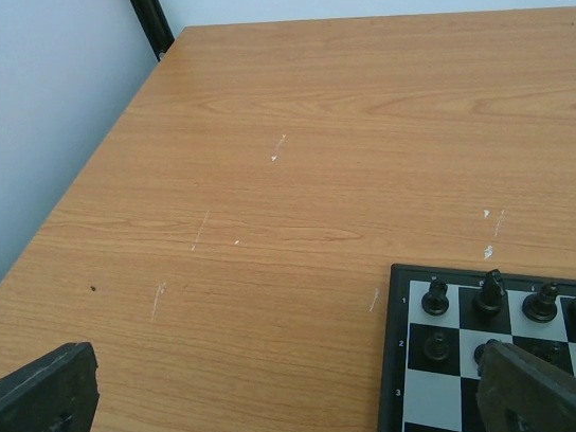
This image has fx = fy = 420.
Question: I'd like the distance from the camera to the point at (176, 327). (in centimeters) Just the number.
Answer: 32.2

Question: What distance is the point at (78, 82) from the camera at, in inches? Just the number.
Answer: 20.8

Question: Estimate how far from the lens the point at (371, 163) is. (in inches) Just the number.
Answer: 15.7

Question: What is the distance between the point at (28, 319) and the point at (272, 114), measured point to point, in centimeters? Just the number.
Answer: 31.5

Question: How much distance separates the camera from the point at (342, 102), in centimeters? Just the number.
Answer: 46.5

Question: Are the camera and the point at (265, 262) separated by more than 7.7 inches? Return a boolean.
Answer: True

